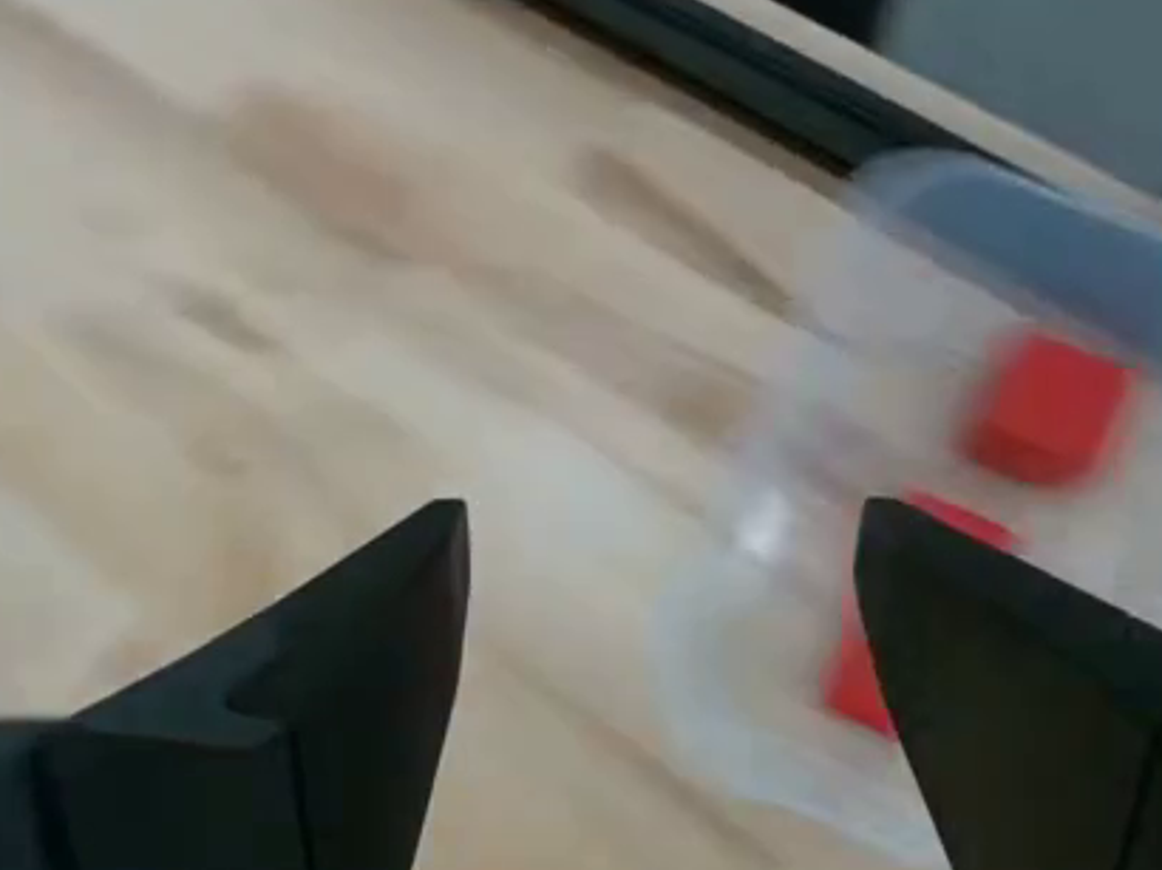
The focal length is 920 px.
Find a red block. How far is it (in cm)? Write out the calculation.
Pixel: (1044, 423)
Endpoints: (1020, 479), (1079, 347)
Apparent size = sqrt((1079 - 1020)^2 + (479 - 347)^2) = 145 px
Real size ≈ 3.8 cm
Depth = focal length * real size / apparent size = 920 * 3.8 / 145 = 24.1 cm
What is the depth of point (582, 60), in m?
0.309
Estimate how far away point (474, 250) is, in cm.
29.2
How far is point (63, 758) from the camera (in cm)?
3.7
